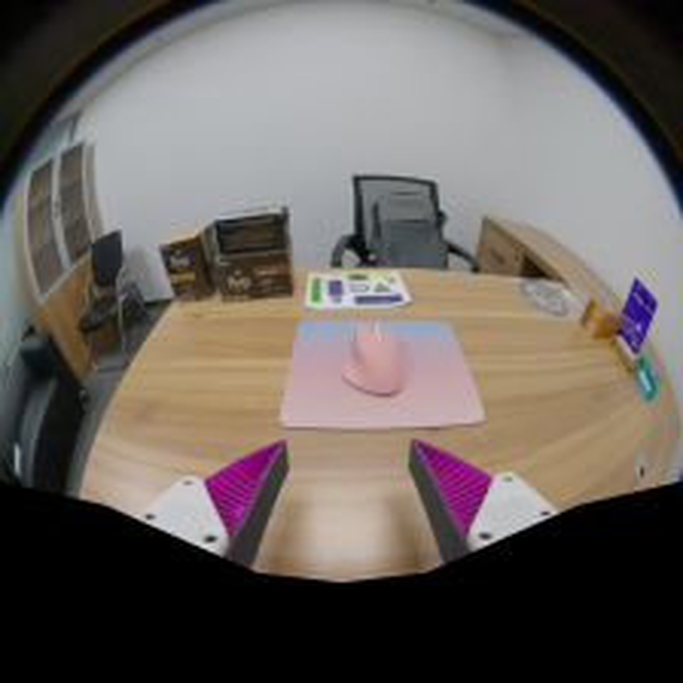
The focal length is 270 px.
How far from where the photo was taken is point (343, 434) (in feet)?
0.98

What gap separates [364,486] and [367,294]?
36.8cm

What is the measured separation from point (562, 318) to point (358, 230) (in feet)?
3.23

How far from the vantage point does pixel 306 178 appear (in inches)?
54.89

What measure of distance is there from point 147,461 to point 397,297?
20.11 inches

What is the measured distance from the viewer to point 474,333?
0.43 meters

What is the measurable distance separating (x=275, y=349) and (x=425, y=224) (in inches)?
38.91

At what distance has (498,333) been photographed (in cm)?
43.0

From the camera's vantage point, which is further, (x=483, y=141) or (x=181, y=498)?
(x=483, y=141)

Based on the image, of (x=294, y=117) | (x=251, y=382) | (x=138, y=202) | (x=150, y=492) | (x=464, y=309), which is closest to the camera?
(x=150, y=492)

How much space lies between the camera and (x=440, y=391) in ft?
1.11

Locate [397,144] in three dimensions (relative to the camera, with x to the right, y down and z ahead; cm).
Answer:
(33.5, -117.2, 124.8)

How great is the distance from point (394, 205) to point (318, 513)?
116.8 centimetres

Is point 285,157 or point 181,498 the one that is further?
point 285,157

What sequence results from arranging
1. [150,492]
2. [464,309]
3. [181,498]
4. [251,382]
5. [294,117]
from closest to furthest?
[181,498] < [150,492] < [251,382] < [464,309] < [294,117]

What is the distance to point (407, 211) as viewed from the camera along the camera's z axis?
1.07 metres

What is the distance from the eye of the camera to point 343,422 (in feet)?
1.01

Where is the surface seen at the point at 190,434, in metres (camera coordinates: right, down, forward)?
(-0.194, 0.120, 0.287)

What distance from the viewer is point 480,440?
0.914 ft

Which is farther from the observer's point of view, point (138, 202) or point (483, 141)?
point (138, 202)

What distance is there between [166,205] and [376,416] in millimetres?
1971

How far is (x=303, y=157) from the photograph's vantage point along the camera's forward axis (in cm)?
130.0

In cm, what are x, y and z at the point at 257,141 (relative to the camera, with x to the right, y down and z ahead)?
(-50.6, -119.6, 120.3)
